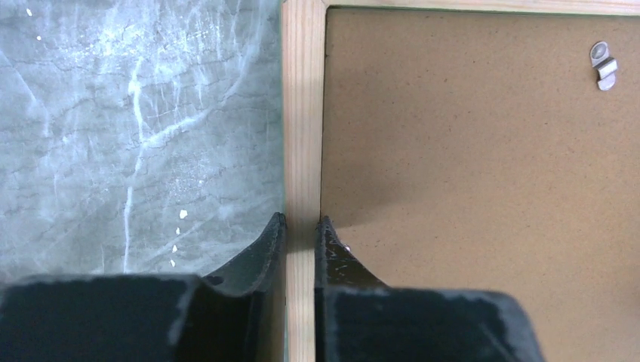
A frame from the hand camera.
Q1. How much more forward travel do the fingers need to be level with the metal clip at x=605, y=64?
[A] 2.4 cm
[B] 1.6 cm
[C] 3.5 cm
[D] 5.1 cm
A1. [D] 5.1 cm

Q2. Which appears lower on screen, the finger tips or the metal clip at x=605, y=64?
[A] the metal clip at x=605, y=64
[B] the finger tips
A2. [B] the finger tips

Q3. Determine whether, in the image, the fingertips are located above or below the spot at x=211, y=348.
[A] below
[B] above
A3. [B] above

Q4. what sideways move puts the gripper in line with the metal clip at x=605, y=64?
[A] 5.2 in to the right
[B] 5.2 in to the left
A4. [A] 5.2 in to the right

